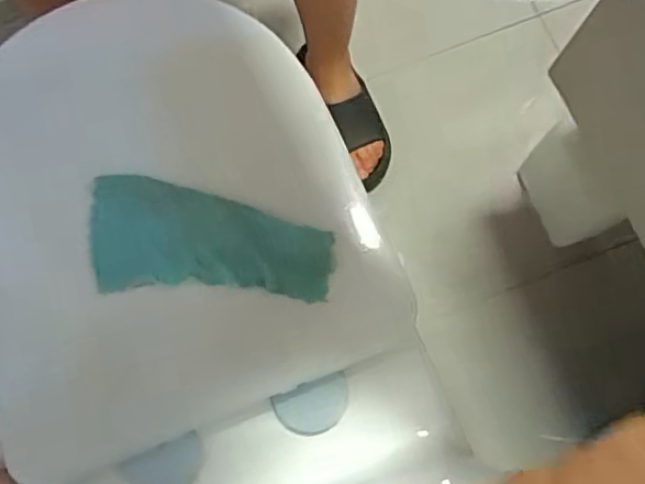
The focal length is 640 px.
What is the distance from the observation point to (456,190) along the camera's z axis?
1.108m

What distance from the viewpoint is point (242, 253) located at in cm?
53.8

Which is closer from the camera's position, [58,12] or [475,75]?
[58,12]

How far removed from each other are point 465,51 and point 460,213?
0.903ft

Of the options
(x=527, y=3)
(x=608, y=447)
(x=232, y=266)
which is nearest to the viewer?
(x=608, y=447)

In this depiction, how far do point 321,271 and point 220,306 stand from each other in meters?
0.108

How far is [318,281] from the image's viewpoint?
1.735ft

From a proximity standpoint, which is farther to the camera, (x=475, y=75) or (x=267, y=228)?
(x=475, y=75)

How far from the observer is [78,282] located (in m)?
0.568

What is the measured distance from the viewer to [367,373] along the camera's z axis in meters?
0.617

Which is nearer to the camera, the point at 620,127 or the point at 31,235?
the point at 31,235

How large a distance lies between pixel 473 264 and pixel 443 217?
94 mm

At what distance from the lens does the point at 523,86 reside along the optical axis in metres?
1.081

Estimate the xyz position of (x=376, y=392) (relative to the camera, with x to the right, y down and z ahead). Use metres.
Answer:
(0.050, 0.141, 0.609)

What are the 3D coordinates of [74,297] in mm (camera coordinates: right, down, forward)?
(-222, 50, 565)

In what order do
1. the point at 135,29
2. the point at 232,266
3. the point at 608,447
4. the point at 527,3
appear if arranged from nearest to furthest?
the point at 608,447
the point at 232,266
the point at 135,29
the point at 527,3

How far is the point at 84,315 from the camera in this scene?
56.6cm

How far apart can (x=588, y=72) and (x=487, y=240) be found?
0.451 meters

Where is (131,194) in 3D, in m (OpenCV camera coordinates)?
(-0.166, -0.042, 0.554)

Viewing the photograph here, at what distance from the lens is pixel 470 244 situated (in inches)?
42.68

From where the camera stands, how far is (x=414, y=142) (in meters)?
1.122

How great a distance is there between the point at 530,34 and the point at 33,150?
813 mm

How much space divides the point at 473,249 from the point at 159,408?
66.5cm
